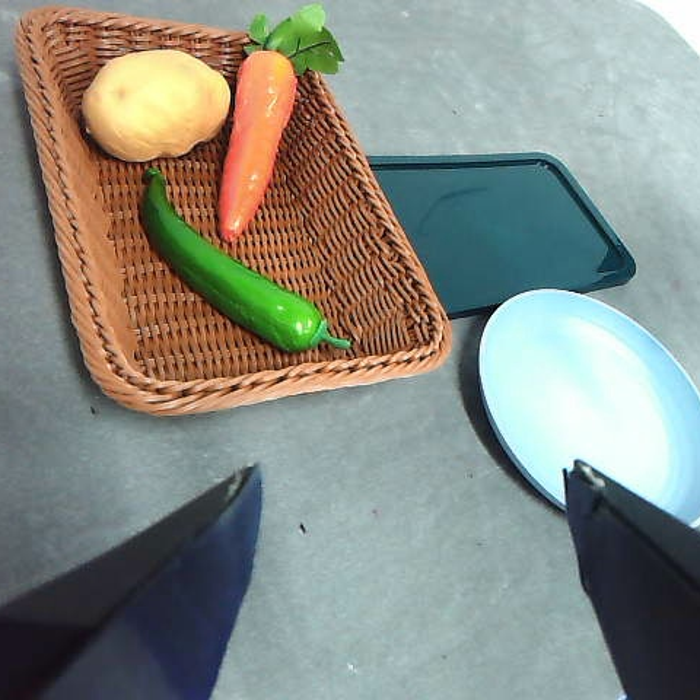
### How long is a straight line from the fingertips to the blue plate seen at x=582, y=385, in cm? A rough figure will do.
39 cm

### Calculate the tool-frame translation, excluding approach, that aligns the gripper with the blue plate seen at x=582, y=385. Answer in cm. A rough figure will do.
right 13 cm; down 13 cm

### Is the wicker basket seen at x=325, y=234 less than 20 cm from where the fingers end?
nope

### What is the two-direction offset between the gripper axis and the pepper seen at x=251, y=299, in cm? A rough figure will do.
left 9 cm; down 3 cm

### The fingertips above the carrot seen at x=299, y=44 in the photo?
nope

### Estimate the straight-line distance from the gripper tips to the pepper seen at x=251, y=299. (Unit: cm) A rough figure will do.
26 cm

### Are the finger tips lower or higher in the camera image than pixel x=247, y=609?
higher

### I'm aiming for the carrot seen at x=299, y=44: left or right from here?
left

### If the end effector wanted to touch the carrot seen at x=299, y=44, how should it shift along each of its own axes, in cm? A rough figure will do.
left 8 cm; up 11 cm; forward 38 cm

